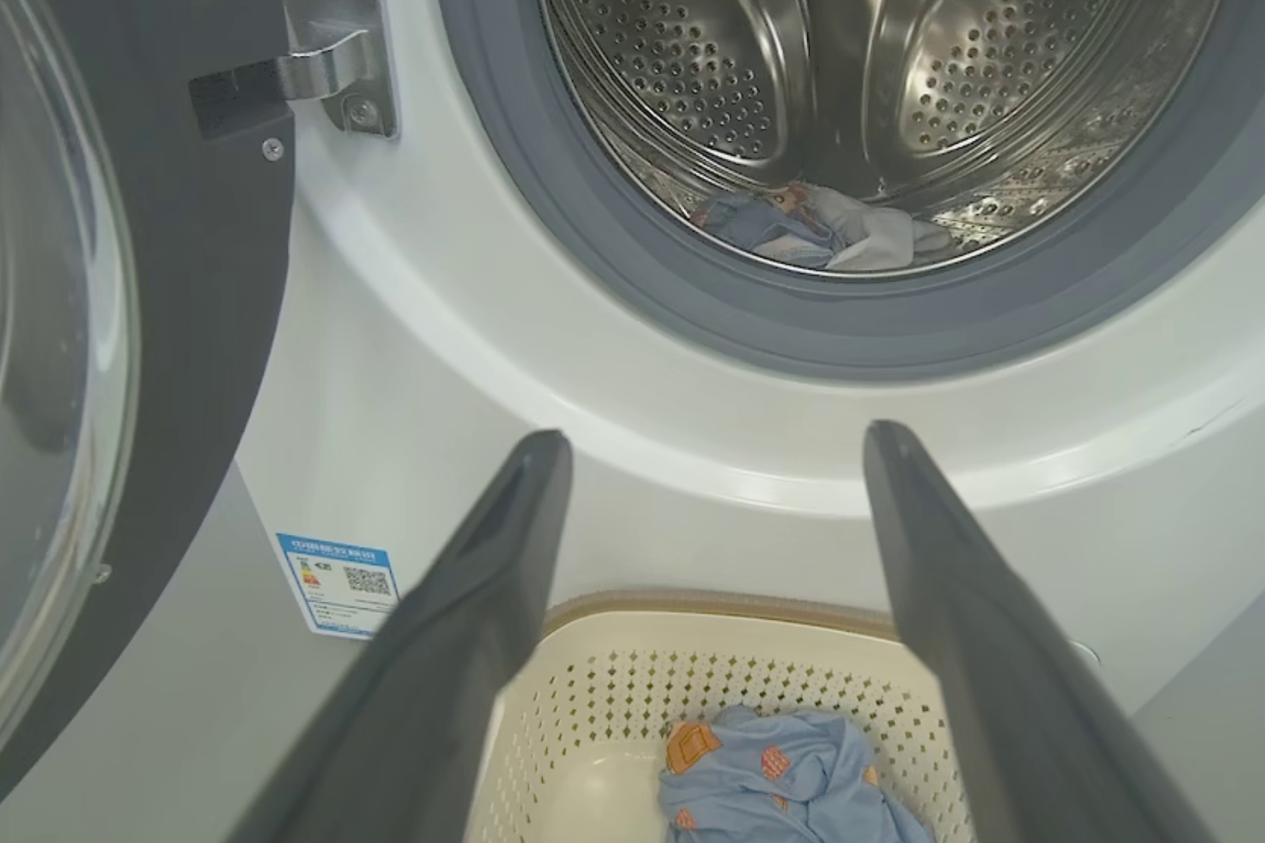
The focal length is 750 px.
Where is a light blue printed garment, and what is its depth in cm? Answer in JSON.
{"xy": [780, 808], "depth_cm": 42.0}
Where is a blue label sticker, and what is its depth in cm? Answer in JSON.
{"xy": [343, 573], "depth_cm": 44.1}
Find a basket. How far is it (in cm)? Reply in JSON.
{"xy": [633, 672], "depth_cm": 44.4}
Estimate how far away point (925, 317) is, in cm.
34.5
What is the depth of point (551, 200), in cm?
30.1
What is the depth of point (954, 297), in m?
0.350
